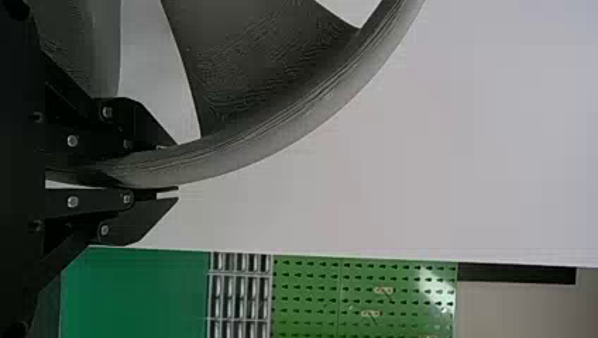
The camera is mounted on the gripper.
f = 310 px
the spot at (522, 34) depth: 36.9 cm
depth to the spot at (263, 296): 106.5 cm
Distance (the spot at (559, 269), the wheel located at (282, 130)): 171.9 cm
